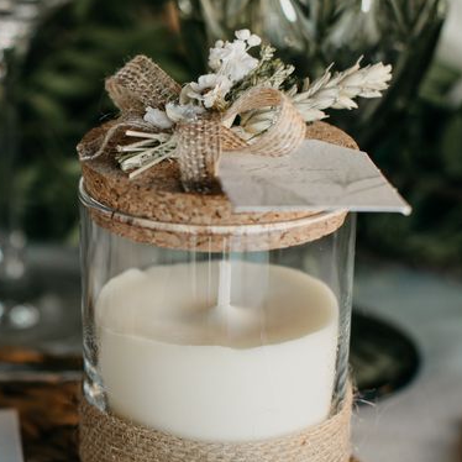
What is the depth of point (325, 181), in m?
0.332
